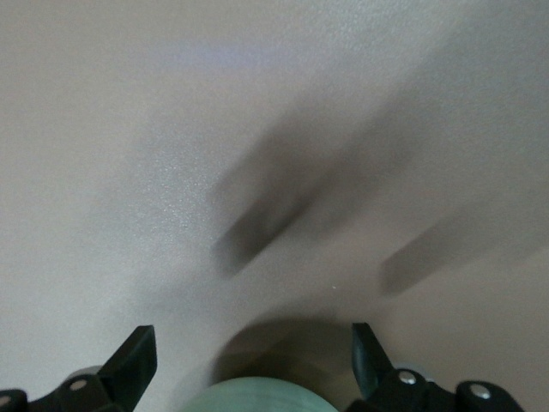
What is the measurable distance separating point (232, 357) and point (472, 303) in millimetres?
138

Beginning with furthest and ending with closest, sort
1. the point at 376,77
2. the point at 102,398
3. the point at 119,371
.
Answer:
1. the point at 376,77
2. the point at 119,371
3. the point at 102,398

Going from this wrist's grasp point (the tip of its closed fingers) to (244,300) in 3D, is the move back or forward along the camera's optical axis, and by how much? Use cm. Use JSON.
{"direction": "forward", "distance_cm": 2.2}

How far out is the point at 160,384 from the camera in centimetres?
22.0

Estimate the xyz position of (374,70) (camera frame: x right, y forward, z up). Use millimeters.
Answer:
(40, 134, 55)

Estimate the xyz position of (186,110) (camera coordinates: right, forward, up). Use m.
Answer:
(-0.041, 0.151, 0.044)

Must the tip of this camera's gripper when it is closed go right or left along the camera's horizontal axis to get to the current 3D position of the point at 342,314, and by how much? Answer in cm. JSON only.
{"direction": "right", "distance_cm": 4.7}

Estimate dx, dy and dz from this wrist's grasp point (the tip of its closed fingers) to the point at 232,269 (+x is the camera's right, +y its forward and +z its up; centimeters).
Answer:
(-1.3, 1.5, 2.6)

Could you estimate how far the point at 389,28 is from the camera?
12.7 cm

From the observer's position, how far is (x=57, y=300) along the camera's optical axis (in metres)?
0.207

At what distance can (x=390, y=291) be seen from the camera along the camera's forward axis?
0.557 ft

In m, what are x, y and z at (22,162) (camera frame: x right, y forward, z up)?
(-0.134, 0.174, 0.024)

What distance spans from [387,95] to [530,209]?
8.1 centimetres

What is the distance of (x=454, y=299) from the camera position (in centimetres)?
16.6

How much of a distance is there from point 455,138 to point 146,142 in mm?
140

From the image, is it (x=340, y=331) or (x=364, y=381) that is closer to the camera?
(x=364, y=381)

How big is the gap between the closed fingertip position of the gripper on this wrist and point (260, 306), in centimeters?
2.2

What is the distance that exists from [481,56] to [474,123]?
25 millimetres

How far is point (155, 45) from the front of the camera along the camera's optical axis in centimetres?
14.2

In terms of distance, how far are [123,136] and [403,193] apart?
13.5 cm

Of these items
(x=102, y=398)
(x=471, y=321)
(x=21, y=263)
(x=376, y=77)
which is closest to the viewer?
(x=102, y=398)

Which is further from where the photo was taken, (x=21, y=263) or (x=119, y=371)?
(x=21, y=263)

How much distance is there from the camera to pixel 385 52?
0.428ft

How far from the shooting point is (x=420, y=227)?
0.155 m

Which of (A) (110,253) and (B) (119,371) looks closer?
(B) (119,371)

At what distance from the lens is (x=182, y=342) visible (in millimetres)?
204

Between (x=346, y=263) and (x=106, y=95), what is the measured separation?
14.1cm
